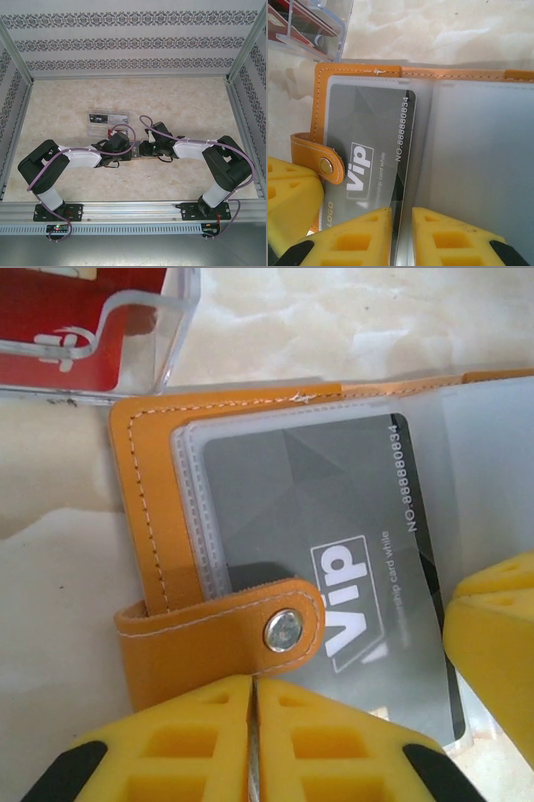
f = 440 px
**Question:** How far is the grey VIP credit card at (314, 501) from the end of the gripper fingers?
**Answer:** 5 cm

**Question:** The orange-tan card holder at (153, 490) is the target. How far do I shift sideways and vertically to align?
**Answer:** 2 cm left, then 4 cm up

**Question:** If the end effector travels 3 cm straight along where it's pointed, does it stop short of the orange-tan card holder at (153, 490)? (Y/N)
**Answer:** N

